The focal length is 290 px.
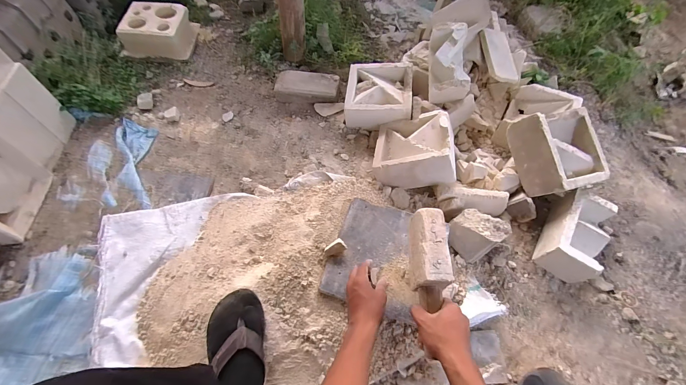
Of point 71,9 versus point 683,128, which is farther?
point 683,128

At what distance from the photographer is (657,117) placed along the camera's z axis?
1317mm

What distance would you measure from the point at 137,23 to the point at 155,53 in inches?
4.70

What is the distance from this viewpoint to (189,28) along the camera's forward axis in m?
1.208

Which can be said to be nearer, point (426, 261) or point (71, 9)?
point (426, 261)

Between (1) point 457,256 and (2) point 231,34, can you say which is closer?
(1) point 457,256

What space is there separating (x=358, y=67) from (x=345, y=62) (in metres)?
0.148

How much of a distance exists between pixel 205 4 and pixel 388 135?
46.00 inches

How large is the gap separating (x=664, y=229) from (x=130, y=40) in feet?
5.908

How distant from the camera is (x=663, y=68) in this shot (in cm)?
141.1

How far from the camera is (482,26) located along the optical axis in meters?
0.964

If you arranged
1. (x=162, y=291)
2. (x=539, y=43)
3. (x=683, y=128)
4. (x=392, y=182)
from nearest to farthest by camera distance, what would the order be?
(x=162, y=291) < (x=392, y=182) < (x=539, y=43) < (x=683, y=128)

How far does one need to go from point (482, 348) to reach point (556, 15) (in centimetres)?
134.8

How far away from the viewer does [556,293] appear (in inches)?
27.33

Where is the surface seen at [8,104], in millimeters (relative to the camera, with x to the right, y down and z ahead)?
(-833, -220, 725)

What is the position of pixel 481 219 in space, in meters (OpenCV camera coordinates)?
(0.330, 0.065, 0.695)

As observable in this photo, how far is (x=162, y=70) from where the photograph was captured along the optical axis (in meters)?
1.119

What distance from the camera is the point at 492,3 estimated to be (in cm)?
138.0

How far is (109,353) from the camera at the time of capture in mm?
581

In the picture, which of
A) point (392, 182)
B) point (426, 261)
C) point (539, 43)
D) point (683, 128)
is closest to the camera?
point (426, 261)

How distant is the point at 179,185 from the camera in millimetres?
811

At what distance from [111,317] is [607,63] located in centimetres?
169.6

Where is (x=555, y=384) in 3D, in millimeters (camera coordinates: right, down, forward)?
(409, 371, 560)
